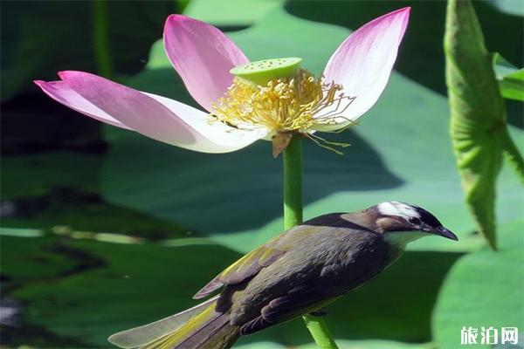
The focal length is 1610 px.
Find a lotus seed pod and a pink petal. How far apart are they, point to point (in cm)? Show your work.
Lotus seed pod: pixel (267, 70), depth ≈ 74.6 cm
Pink petal: pixel (150, 114), depth ≈ 72.6 cm
Offset in the image plane ≈ 5.7 cm
Depth offset = 74.6 − 72.6 = 2.0 cm
Distance = √(offset in the image plane² + depth offset²) = √(5.7² + 2.0²) = 6.0 cm
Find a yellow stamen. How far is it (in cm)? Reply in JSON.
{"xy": [282, 103], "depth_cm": 75.5}
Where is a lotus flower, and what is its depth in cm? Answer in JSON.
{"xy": [242, 89], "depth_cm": 77.2}
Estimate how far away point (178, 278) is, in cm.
114.1
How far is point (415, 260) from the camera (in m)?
1.103
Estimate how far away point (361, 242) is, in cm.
71.3
